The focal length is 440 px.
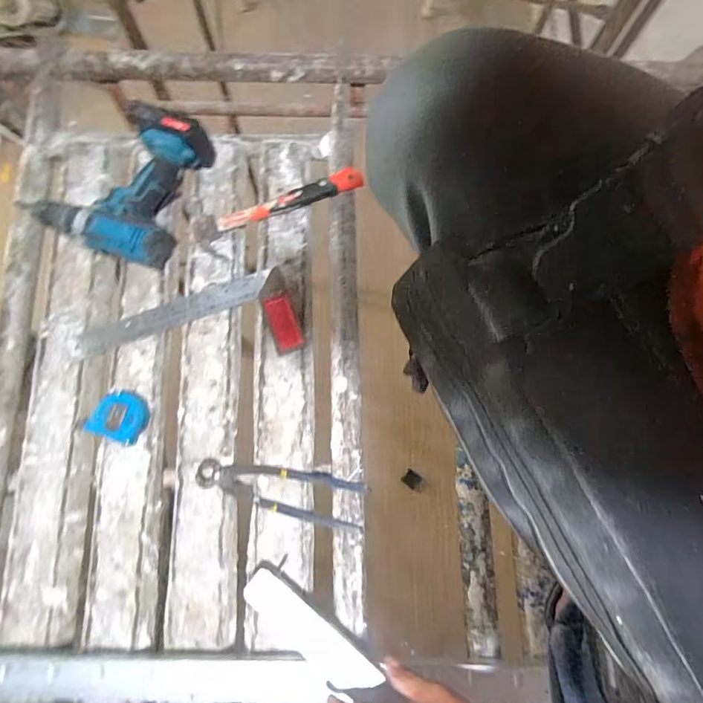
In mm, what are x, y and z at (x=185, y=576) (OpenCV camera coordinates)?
(-201, 271, 533)

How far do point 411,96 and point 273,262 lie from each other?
430mm

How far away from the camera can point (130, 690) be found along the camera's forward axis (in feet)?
1.590

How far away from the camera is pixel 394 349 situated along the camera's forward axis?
224.6 cm

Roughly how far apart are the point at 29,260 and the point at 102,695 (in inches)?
22.02

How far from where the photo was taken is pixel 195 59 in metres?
0.711

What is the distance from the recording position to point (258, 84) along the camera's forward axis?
76.4 cm

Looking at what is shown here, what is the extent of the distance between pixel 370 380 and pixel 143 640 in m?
1.729

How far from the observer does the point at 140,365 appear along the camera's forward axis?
59.6 cm

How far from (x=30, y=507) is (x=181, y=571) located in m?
0.206

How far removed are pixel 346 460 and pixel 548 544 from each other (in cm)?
40.9

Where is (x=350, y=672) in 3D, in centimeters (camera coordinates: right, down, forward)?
(-0.1, 35.2, 48.4)

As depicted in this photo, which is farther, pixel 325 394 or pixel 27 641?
pixel 325 394

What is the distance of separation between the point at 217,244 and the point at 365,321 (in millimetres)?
1606

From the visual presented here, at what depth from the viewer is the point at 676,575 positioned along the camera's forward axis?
15.2 centimetres

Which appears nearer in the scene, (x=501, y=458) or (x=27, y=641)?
(x=501, y=458)

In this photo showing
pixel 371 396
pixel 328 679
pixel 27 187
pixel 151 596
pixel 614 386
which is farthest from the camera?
pixel 371 396

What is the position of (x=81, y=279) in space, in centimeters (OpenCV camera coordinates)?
(-38.0, -10.1, 62.2)

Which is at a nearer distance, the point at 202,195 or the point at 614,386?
the point at 614,386

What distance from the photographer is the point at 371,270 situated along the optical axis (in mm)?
2251

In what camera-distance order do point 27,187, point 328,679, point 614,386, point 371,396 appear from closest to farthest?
point 614,386 < point 328,679 < point 27,187 < point 371,396

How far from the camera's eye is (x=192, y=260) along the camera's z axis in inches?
24.80

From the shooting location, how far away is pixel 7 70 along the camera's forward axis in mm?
699
